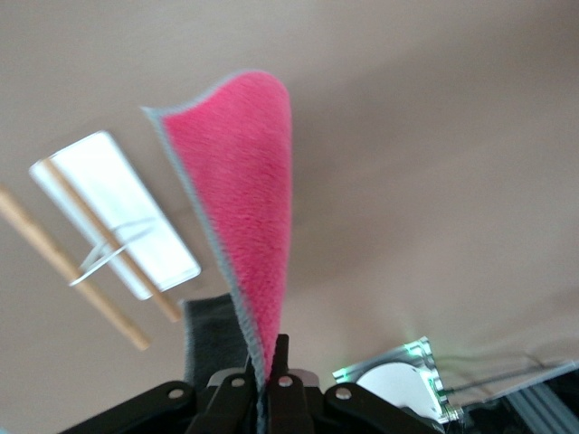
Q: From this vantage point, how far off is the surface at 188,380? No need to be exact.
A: 17 cm.
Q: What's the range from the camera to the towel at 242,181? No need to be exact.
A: 15 cm.
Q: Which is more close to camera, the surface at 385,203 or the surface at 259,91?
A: The surface at 259,91.
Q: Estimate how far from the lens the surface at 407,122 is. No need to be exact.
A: 49 cm.
